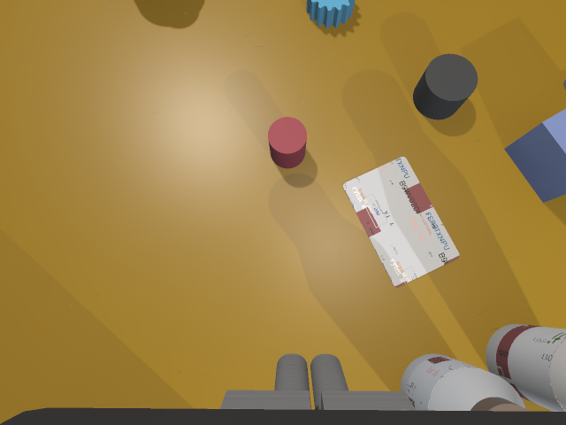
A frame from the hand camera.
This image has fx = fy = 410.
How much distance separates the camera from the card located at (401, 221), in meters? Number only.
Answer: 0.307
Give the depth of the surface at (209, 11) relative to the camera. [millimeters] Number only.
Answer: 347
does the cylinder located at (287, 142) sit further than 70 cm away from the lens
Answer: no
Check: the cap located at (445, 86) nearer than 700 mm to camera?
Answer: yes
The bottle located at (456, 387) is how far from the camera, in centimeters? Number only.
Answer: 21.5
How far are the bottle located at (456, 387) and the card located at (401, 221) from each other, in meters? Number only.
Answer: 0.125
